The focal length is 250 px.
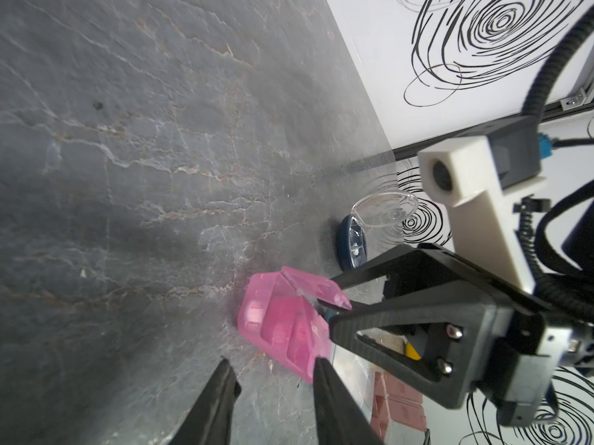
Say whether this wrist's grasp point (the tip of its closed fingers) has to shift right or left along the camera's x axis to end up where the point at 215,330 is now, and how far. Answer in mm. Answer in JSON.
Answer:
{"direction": "left", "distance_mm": 34}

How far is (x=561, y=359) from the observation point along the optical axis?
16.2 cm

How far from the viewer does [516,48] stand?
1.795 ft

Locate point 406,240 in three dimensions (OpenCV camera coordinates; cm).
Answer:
(32.6, 5.2, 79.4)

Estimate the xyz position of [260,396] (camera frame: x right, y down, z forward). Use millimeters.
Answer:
(-24, 101, 151)

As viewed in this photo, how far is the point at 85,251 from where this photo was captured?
3.25 inches

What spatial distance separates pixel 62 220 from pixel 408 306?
0.526ft

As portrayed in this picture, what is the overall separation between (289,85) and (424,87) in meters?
0.512

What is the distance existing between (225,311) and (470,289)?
0.133 meters

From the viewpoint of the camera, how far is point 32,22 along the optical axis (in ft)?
0.254

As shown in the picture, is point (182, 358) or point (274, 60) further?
point (274, 60)

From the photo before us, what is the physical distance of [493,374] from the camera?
0.477 ft

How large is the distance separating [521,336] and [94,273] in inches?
7.75

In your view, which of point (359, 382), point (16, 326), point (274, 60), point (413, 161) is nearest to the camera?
point (16, 326)

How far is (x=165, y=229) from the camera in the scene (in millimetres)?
111

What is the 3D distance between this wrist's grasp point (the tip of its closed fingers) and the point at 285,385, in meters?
0.099

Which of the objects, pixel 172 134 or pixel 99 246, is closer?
pixel 99 246

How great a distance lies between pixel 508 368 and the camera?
0.138 meters

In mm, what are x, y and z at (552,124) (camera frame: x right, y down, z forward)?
(636, -231, 697)

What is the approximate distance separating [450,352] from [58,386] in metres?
0.177

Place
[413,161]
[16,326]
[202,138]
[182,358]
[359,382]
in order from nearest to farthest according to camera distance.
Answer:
1. [16,326]
2. [182,358]
3. [202,138]
4. [359,382]
5. [413,161]

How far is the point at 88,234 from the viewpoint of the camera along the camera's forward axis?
0.084 meters

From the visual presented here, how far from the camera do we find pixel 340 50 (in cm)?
42.5

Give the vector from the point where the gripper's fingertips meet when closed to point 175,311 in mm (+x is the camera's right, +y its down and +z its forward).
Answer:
(-47, -13, 16)

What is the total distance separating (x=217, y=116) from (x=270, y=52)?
0.106 meters

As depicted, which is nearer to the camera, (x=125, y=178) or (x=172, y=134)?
(x=125, y=178)

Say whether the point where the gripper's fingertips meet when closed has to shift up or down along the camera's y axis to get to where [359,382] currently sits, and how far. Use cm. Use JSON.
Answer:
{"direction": "down", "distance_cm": 9.3}
